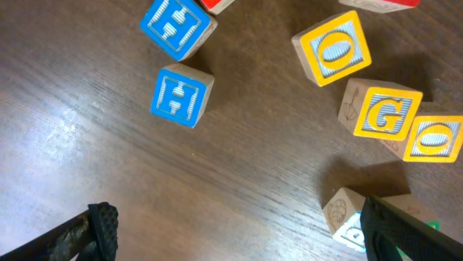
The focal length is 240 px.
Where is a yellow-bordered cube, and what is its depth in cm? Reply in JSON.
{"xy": [330, 46], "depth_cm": 12.6}
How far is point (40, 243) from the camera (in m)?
0.07
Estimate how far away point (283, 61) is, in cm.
16.0
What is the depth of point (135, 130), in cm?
19.0
